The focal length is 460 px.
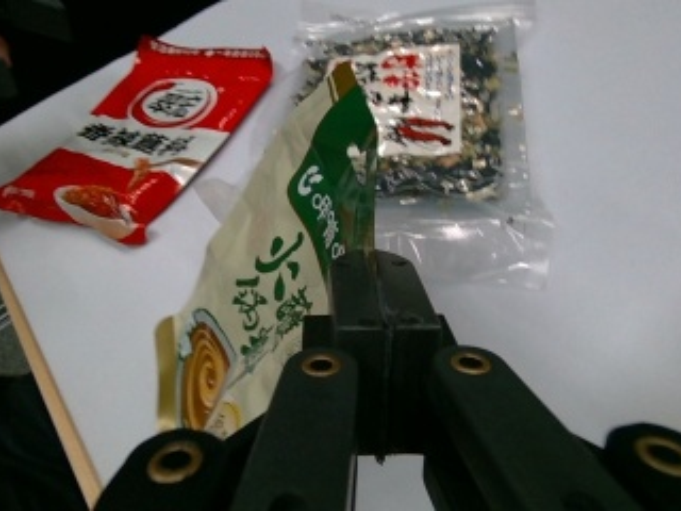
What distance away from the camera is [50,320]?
0.915 feet

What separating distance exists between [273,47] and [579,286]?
33.8 centimetres

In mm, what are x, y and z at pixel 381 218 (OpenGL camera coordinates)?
(23, 21, -260)

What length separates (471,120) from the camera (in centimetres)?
29.1

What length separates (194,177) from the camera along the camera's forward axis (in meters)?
0.333

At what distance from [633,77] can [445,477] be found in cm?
33.0

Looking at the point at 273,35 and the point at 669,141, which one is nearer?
the point at 669,141

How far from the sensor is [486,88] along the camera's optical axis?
307mm

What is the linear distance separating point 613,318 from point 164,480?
215 mm

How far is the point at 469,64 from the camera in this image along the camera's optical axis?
1.070 feet

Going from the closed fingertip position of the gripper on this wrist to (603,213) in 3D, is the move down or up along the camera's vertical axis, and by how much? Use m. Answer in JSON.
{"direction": "up", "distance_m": 0.028}

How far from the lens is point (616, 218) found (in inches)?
9.59

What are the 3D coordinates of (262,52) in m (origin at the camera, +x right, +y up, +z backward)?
(-0.067, 0.175, -0.395)

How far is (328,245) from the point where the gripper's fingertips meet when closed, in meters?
0.024

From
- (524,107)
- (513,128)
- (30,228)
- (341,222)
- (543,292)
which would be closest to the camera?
(341,222)

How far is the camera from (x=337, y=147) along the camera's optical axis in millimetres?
130

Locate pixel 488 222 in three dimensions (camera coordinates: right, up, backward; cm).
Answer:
(7.8, 1.7, -24.5)

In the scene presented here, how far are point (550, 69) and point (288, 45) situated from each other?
0.225 meters

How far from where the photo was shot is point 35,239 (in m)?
0.326

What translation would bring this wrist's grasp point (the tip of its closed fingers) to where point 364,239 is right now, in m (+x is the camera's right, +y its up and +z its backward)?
(0.001, 0.011, -0.016)

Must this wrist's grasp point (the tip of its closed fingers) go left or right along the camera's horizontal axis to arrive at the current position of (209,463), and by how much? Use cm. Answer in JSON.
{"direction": "left", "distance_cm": 2.1}

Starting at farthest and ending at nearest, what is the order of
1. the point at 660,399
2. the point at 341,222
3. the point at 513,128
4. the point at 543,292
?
the point at 513,128
the point at 543,292
the point at 660,399
the point at 341,222

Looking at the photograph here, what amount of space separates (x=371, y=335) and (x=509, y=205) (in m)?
0.195

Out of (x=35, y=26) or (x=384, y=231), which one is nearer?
(x=384, y=231)

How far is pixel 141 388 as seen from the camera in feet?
0.780

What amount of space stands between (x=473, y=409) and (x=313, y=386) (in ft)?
0.071
